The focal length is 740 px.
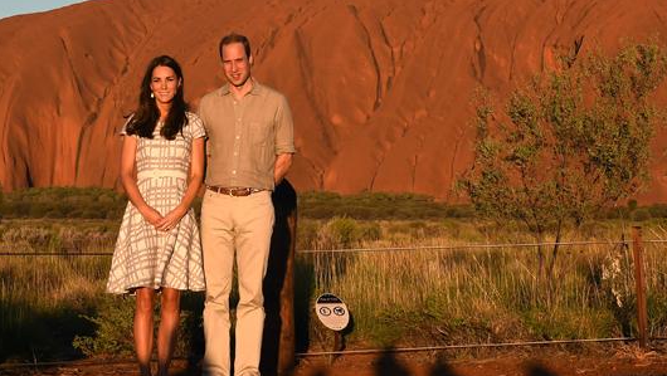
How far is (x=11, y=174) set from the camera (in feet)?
179

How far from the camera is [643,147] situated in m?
8.54

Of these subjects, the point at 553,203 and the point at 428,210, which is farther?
the point at 428,210

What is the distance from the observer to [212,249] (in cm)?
470

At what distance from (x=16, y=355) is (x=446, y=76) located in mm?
46201

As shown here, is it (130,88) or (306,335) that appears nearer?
(306,335)

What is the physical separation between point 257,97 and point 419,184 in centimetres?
4244

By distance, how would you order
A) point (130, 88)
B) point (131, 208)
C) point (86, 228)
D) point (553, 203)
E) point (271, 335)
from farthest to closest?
point (130, 88)
point (86, 228)
point (553, 203)
point (271, 335)
point (131, 208)

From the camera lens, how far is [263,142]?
470 cm

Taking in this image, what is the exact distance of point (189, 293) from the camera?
758cm

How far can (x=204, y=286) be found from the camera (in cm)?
458

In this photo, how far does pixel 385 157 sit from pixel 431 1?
671 inches

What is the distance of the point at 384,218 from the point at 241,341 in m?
30.4

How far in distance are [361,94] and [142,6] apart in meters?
31.9

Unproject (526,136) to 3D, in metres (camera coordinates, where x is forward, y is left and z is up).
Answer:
(9.29, -2.43, 0.65)

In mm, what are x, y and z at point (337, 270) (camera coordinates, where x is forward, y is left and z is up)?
(9191, -55, -1034)

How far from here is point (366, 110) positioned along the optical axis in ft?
174

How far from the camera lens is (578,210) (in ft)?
29.1

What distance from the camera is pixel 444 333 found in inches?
270

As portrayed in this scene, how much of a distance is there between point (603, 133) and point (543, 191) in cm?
99

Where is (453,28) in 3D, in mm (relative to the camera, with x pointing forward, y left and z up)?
(53081, -8625, 11464)

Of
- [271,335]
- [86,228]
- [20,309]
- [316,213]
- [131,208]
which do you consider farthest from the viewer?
[316,213]

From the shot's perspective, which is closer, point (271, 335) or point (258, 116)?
point (258, 116)
